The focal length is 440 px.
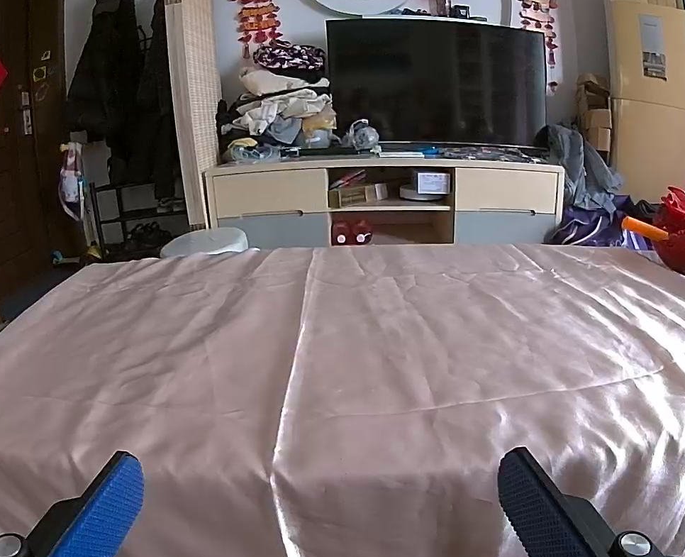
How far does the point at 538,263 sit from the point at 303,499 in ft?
1.77

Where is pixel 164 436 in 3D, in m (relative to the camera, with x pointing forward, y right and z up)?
(0.290, -0.133, -0.115)

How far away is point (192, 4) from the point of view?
59.57 inches

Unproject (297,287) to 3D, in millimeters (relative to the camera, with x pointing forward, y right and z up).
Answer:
(566, -58, -11)

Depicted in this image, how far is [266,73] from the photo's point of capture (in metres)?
1.85

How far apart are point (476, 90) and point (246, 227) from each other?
1.28 metres

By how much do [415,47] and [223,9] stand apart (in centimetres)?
99.5

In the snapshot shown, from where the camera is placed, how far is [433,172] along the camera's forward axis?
172.2cm

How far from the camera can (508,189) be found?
167.8cm

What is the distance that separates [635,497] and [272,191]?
64.21 inches

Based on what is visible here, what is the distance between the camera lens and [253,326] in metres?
0.46

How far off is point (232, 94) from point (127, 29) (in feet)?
2.32

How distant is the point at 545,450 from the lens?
0.26 m

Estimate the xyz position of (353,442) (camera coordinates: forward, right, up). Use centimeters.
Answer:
(28.5, 0.8, -11.2)

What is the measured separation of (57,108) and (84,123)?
0.29 meters

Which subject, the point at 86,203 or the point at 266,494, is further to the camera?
the point at 86,203

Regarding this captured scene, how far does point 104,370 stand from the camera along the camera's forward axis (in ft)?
1.25

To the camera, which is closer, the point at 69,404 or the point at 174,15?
the point at 69,404

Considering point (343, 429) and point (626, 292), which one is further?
point (626, 292)

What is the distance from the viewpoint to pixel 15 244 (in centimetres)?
186.5

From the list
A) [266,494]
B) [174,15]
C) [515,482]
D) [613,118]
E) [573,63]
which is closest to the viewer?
[515,482]

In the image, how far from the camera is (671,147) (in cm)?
158.7

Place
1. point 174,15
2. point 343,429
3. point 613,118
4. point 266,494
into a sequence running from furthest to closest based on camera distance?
point 613,118 → point 174,15 → point 343,429 → point 266,494
